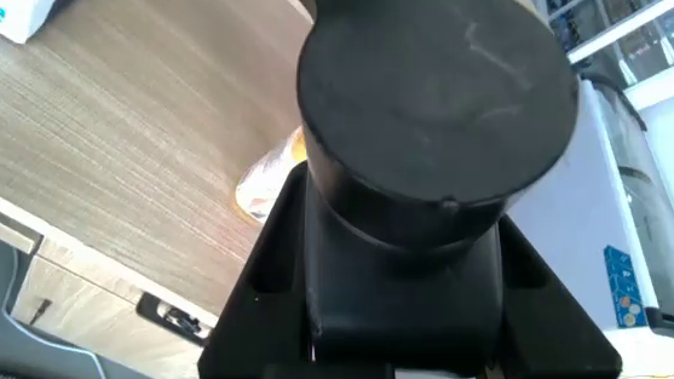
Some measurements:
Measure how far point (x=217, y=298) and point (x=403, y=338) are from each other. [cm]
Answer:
33.9 cm
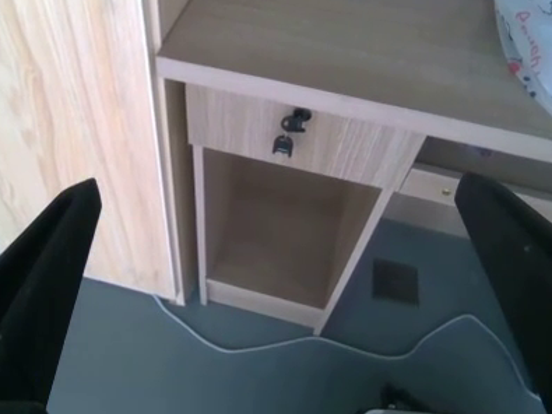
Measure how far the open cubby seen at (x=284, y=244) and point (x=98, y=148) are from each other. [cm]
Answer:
50.2 cm
